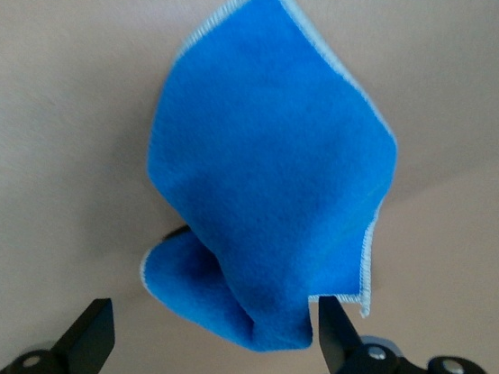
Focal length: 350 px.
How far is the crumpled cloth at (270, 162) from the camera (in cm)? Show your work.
True size ≈ 16.0 cm
Edges: (237, 343), (299, 8)
Apparent size = √((299 − 237)² + (343 − 8)²) = 341 px
Distance from the camera = focal length × true size ÷ apparent size = 350 × 16.0 ÷ 341 = 16.4 cm
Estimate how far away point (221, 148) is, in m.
0.17
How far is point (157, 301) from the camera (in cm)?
23.7
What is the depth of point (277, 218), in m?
0.15
